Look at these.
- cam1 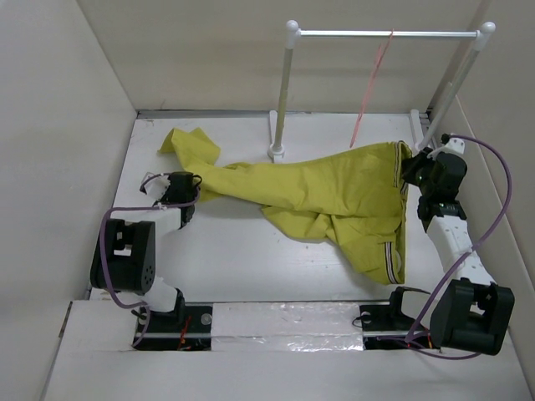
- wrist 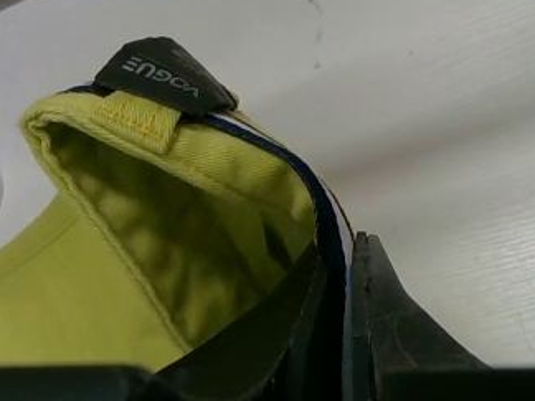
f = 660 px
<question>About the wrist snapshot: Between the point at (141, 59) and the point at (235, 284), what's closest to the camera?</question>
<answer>The point at (141, 59).</answer>
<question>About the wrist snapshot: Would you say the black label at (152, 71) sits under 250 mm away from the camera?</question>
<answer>Yes.</answer>
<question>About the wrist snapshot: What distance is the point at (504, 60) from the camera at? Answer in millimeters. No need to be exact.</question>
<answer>Approximately 346 mm.</answer>
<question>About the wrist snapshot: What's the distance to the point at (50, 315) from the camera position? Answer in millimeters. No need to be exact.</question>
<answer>Approximately 404 mm.</answer>
